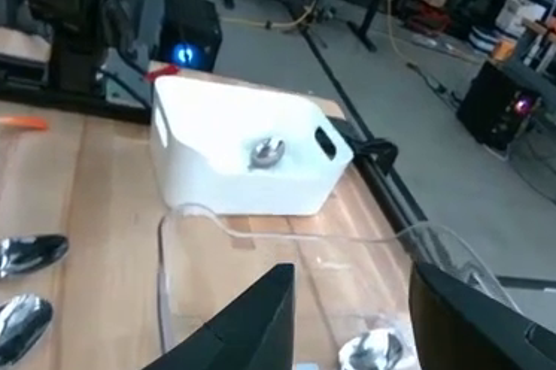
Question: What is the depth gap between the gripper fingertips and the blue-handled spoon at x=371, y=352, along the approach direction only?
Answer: 0.225 m

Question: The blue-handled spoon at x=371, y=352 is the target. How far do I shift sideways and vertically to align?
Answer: right by 0.032 m, then down by 0.190 m

